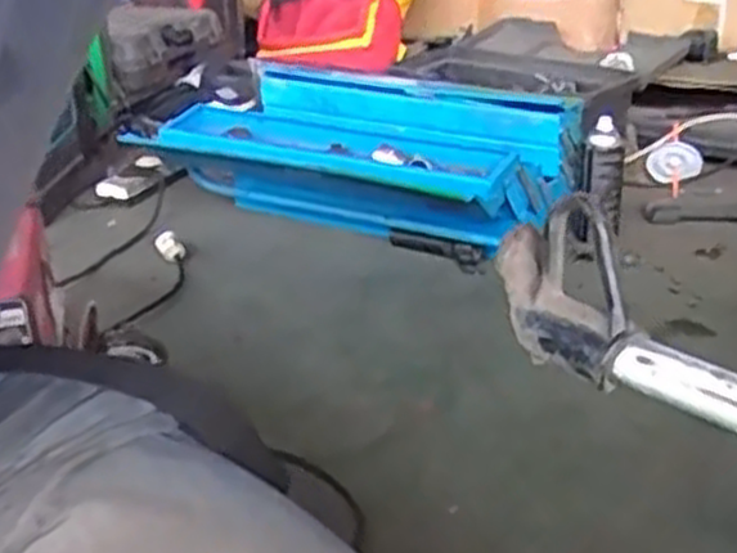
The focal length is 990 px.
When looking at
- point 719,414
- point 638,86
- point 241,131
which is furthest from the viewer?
point 638,86

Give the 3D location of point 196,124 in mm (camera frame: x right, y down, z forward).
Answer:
(-261, -230, 1500)

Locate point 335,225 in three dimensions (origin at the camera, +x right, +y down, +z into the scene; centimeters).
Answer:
(-5.1, -7.8, 151.4)

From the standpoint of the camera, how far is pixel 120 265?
4.760 feet

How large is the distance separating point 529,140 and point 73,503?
1.126 metres

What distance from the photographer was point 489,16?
7.490 ft

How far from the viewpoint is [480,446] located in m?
1.043

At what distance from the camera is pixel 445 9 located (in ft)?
7.382

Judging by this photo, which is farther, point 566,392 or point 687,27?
point 687,27

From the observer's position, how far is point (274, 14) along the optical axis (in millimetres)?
2217

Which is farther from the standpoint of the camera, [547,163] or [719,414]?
[547,163]

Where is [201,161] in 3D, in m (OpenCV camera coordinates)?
(-0.254, -0.175, 1.506)

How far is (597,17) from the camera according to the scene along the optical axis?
2231 mm

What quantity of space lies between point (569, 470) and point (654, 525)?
0.099 m

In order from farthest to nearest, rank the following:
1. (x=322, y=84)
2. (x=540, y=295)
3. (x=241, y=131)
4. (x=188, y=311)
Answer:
(x=322, y=84)
(x=241, y=131)
(x=188, y=311)
(x=540, y=295)

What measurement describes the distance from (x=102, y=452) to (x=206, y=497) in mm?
51

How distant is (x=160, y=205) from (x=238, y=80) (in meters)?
0.439

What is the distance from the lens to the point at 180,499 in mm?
432

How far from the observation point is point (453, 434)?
107.4cm

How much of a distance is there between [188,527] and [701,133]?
157.3cm

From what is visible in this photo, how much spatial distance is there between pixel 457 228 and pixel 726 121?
0.684 meters

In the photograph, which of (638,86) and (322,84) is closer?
(322,84)

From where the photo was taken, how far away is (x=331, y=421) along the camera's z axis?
44.91 inches
